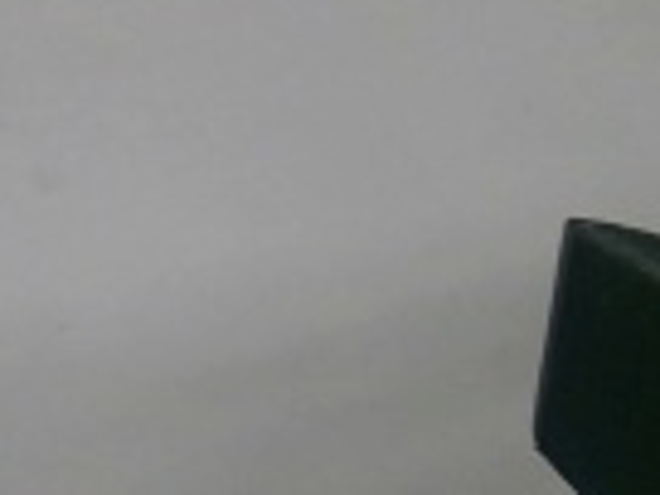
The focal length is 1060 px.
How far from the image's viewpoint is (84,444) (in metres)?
0.21

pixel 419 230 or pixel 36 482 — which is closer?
pixel 36 482

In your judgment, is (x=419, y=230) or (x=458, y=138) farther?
(x=458, y=138)

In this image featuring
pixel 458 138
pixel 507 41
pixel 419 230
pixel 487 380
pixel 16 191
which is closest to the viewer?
pixel 16 191

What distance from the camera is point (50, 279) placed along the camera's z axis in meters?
0.24

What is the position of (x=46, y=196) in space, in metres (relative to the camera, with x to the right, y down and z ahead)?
(-0.070, -0.013, 0.251)

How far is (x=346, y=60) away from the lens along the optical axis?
0.34 m

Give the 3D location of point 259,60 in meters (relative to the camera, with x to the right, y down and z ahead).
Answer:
(-0.022, -0.056, 0.319)

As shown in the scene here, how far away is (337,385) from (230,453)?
0.04 m

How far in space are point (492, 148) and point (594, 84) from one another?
0.07 m

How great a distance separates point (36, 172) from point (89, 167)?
1.4 centimetres

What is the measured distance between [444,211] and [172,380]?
10.9cm

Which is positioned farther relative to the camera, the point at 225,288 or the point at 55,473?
the point at 225,288

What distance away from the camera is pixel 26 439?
20.8 cm

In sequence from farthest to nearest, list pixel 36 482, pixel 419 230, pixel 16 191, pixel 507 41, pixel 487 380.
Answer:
pixel 507 41, pixel 419 230, pixel 487 380, pixel 16 191, pixel 36 482

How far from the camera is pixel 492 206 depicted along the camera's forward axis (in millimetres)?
320

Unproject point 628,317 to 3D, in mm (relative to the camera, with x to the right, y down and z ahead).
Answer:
(26, 6, 100)

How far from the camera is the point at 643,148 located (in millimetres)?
372

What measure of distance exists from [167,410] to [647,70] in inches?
9.83

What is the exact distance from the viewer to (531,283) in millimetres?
305

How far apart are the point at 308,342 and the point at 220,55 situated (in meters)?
0.10

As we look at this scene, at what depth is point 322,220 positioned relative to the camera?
0.29 meters

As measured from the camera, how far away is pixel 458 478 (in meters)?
0.25
